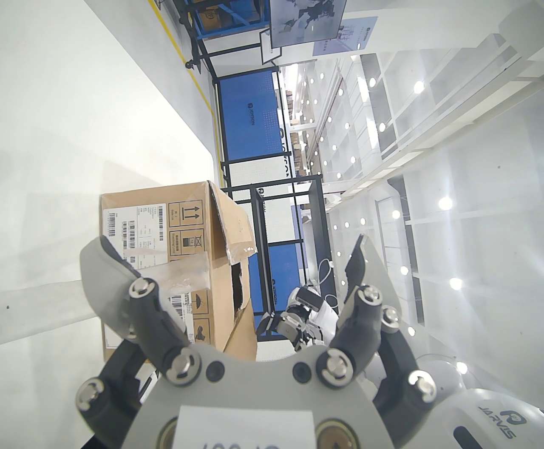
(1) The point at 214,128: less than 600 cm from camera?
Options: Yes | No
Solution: Yes
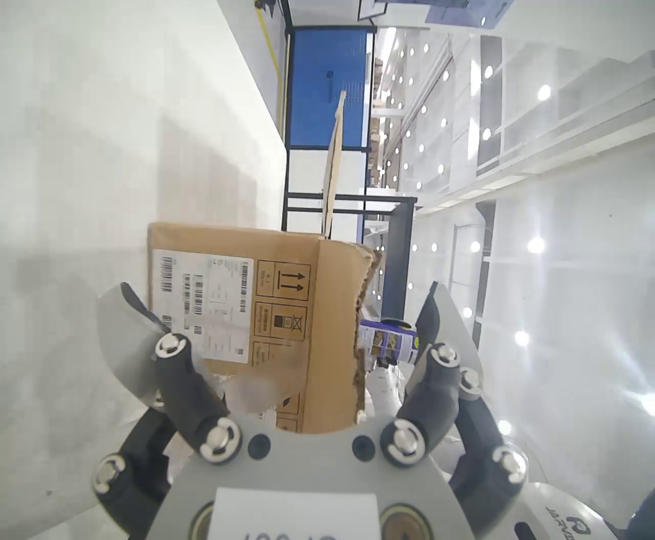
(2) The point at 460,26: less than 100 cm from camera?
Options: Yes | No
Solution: No
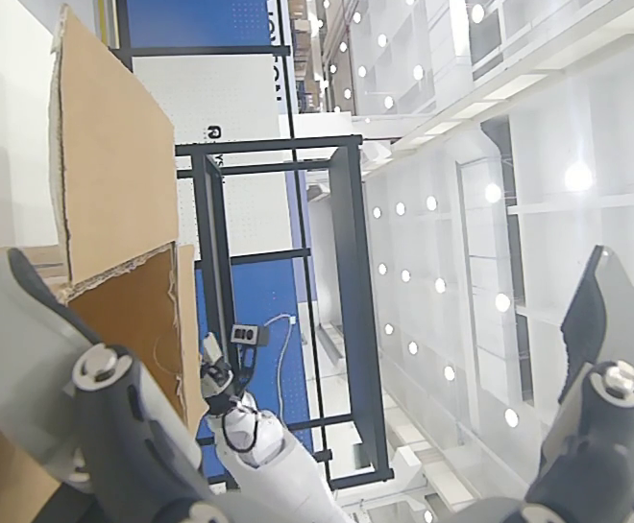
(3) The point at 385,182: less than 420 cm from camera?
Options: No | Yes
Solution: No
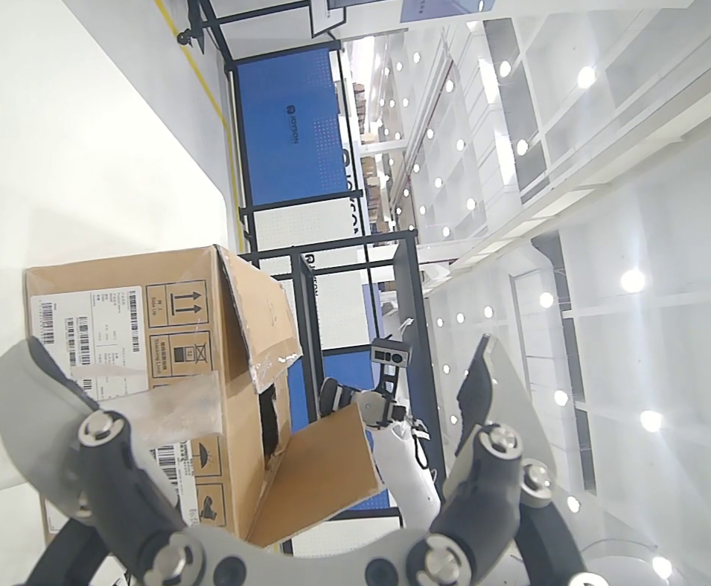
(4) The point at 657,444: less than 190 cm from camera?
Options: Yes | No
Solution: No
